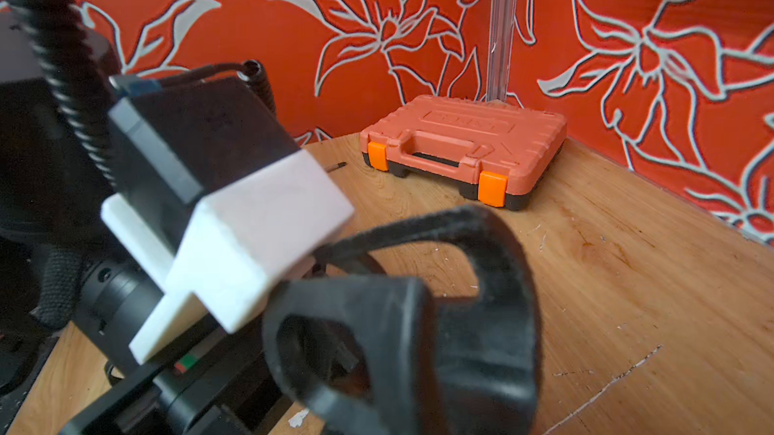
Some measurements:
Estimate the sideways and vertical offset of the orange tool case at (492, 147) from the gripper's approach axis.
right by 4.8 inches; down by 1.4 inches
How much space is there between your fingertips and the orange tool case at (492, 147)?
15.6 inches
